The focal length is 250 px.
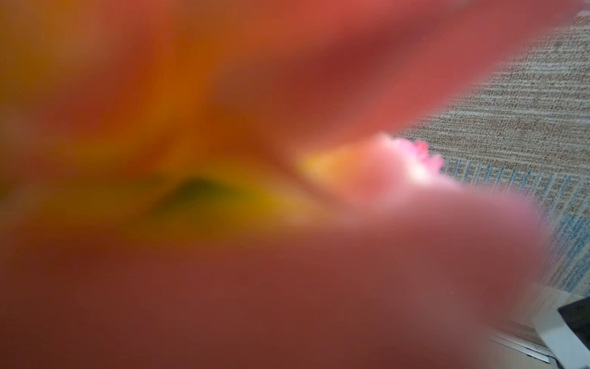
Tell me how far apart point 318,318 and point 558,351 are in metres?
0.235

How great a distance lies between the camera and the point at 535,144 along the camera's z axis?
38.7 cm

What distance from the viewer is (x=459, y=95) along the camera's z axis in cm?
40.0

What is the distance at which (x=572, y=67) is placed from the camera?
13.16 inches

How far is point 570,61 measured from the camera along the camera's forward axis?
33.2cm

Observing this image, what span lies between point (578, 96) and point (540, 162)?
91mm

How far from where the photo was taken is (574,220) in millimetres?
411

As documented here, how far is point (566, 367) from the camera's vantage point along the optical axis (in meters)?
0.197

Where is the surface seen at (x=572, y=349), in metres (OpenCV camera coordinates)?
(0.200, 0.111, 0.194)

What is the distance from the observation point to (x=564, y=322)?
7.83 inches

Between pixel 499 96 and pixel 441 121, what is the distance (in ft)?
0.252

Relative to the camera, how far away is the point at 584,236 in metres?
0.414

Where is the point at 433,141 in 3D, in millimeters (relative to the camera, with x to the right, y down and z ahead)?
(238, -71, 447)

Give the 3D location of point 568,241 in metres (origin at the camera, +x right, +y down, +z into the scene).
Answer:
(0.439, 0.085, 0.428)

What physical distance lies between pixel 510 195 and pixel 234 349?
0.519 metres

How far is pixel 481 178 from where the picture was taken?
0.441m
